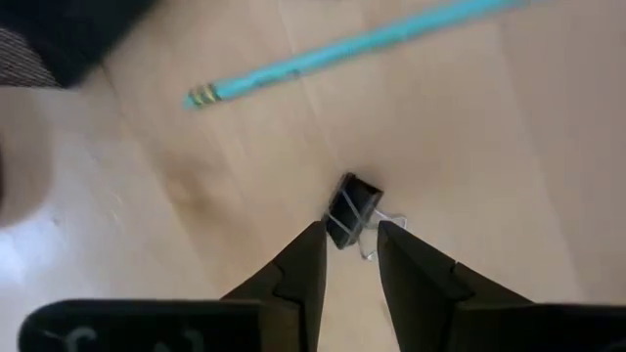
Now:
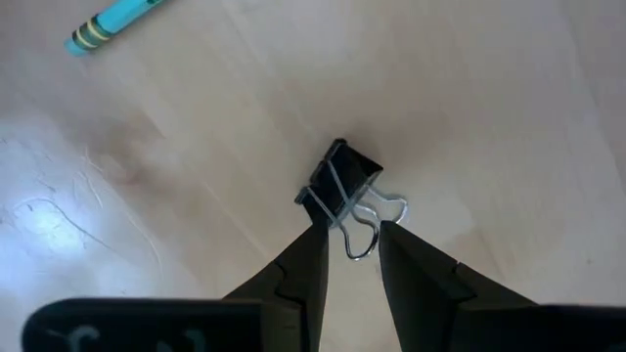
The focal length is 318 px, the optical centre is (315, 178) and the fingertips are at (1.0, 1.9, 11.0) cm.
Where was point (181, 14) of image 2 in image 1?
[277, 93]
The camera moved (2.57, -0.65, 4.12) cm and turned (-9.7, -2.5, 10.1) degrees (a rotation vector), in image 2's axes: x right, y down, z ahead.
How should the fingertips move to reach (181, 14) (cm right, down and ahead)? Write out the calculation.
Same point in image 1: (277, 93)
Lens distortion: small
With the camera's turn undone = (277, 93) rotated by (9.7, 2.5, -10.1) degrees = (269, 40)
Shift in x = 269 - 181 = 88 px
Pixels from centre = 269 - 315 = -46 px
Depth = (focal length * move right - pixels from centre * move ahead) / shift = (318 * 2.57 - (-46) * 4.12) / 88 = (817.26 - (-189.52)) / 88 = 1006.78 / 88 = 11.4 cm
Right of the camera = (x - centre x) * depth / focal length = (181 - 315) * 11.4 / 318 = -4.8 cm
Down from the camera = (y - centre y) * depth / focal length = (14 - 178) * 11.4 / 318 = -5.9 cm
Offset = (right, down, depth) - fingertips = (-4.8, -5.9, 11.4) - (1.0, 1.9, 11.0) = (-5.8, -7.8, 0.4) cm
Between the fingers? no
